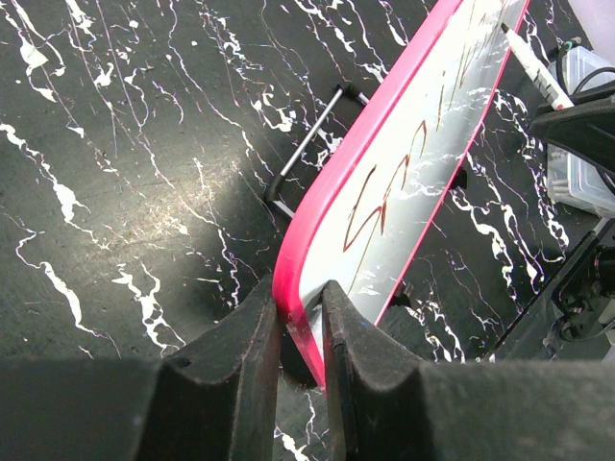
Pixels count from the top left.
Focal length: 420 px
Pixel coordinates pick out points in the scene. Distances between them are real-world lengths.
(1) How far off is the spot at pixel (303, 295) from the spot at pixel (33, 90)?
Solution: 29.3 cm
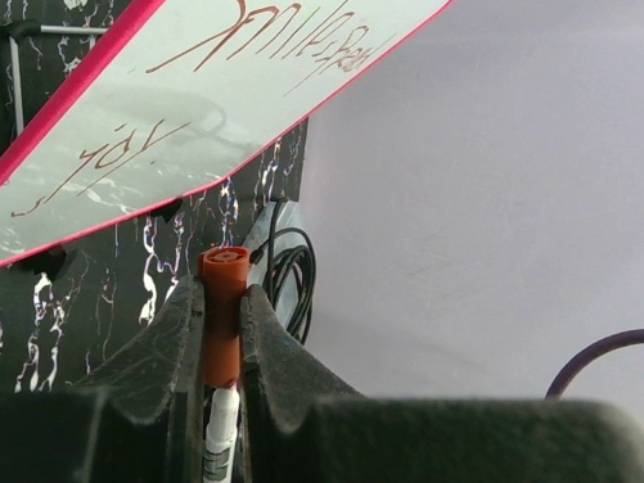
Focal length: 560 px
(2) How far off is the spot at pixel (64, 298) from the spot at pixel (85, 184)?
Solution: 16.4 cm
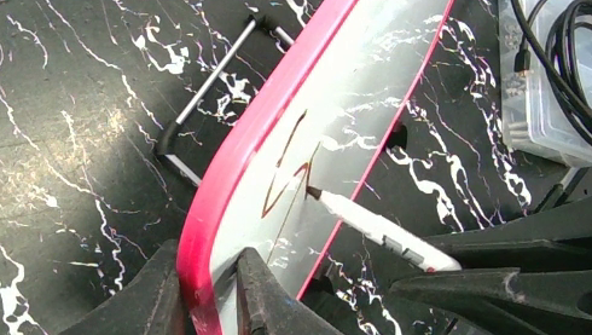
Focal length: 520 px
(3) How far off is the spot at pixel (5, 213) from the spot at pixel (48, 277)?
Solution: 4.7 cm
